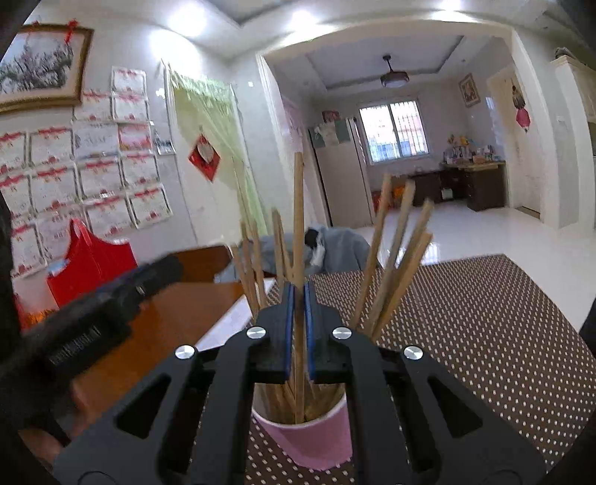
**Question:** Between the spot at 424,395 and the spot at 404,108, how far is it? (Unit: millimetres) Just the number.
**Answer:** 4819

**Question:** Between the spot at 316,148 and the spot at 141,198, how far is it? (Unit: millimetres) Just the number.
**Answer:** 2821

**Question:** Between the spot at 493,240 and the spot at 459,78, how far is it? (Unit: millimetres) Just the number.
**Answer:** 3206

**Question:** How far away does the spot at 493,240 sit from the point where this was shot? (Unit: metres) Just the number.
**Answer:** 1.709

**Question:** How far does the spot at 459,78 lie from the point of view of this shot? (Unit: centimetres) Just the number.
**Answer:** 270.8

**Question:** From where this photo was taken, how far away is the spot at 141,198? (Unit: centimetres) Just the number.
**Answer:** 101.0

